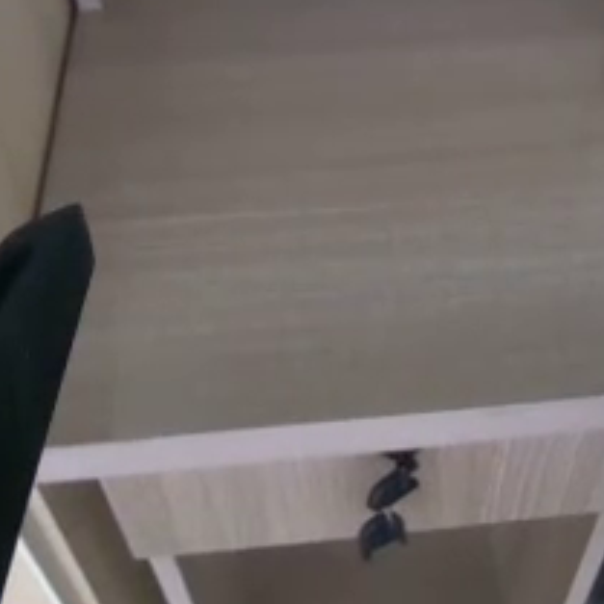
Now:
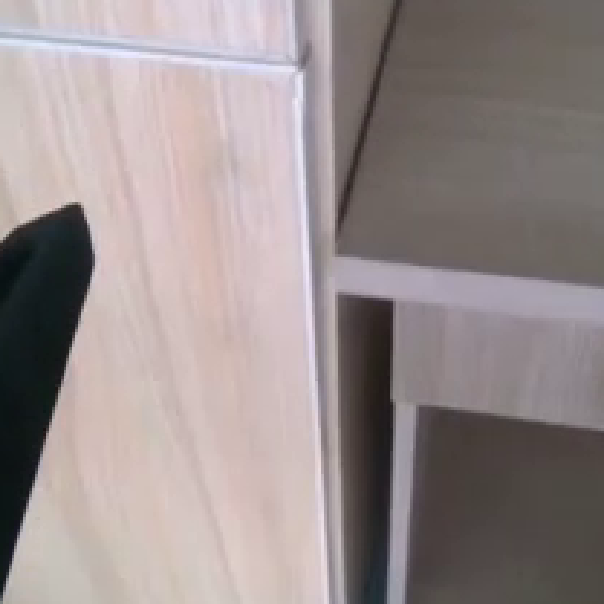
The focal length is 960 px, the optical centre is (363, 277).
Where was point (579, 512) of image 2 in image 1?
[404, 564]
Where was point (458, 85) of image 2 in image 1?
[127, 204]
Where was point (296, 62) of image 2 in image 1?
out of view
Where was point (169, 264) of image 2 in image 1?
out of view
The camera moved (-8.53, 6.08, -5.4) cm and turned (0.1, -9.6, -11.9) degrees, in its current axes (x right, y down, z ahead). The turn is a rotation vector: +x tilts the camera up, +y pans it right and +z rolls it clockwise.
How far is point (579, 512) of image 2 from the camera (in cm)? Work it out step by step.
Same point in image 1: (404, 564)
Lens distortion: small
Without the rotation = (404, 564) rotated by (-0.1, 9.6, 11.9) degrees = (505, 590)
Parallax in y = 590 − 512 = 78 px
Pixels from centre = 590 − 277 = 313 px
Depth = (focal length × move down − pixels from centre × move ahead) / parallax = (960 × 6.08 − 313 × (-5.4)) / 78 = (5836.8 − (-1690.2)) / 78 = 7527 / 78 = 96.5 cm
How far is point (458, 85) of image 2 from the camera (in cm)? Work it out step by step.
Same point in image 1: (127, 204)
Lens distortion: small
Without the rotation = (127, 204) rotated by (-0.1, 9.6, 11.9) degrees = (310, 178)
Parallax in x = 310 − 458 = -148 px
Pixels from centre = 310 − 363 = -53 px
Depth = (focal length × move right − pixels from centre × move ahead) / parallax = (960 × (-8.53) − (-53) × (-5.4)) / (-148) = (-8188.8 − 286.2) / (-148) = -8475 / (-148) = 57.3 cm
